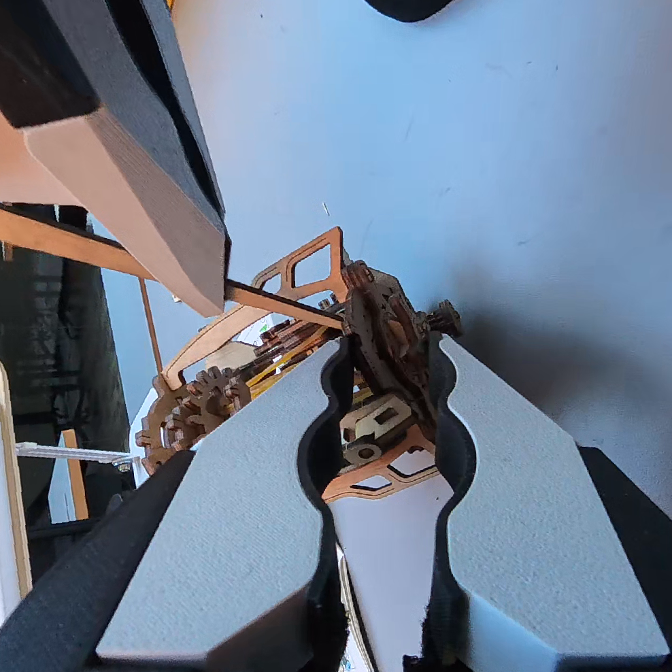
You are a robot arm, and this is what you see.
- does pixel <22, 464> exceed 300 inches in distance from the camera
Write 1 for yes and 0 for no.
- 0
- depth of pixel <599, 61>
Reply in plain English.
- Relative to the camera, pixel <599, 61> sits at a depth of 144 millimeters.
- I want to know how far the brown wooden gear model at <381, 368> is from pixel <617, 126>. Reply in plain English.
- A straight line from the brown wooden gear model at <381, 368> to pixel <617, 126> would be 86 millimeters long.
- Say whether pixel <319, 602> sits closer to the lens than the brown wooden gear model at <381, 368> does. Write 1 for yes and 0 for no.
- 1
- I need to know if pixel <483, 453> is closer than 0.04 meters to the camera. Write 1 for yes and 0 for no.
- 0
